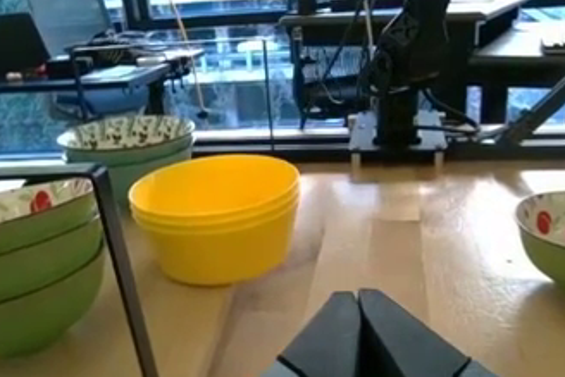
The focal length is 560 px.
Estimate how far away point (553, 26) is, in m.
1.250
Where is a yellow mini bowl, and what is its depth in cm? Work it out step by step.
Location: (207, 257)
Opposite edges: (153, 251), (290, 240)
Apparent size = sqrt((290 - 153)**2 + (251 - 240)**2) = 137 px
Actual size ~ 9.3 cm
Depth = focal length * actual size / apparent size = 560 * 9.3 / 137 = 38.0 cm
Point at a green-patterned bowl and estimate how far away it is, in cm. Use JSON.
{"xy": [0, 329], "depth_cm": 27.6}
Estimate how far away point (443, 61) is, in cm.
69.2
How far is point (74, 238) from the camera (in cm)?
29.1
